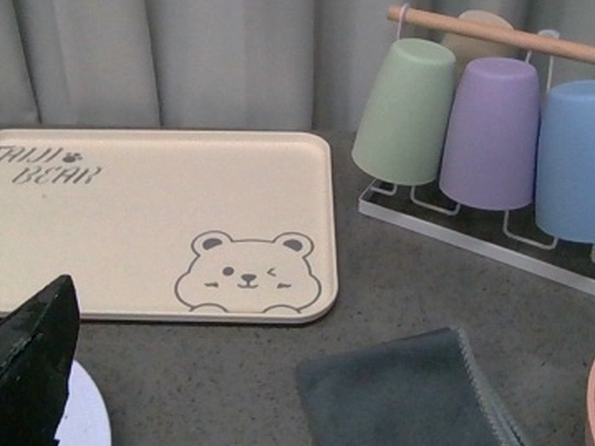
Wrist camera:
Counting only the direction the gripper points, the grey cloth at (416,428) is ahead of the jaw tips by 18.8 centimetres.
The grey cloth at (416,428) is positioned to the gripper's right.
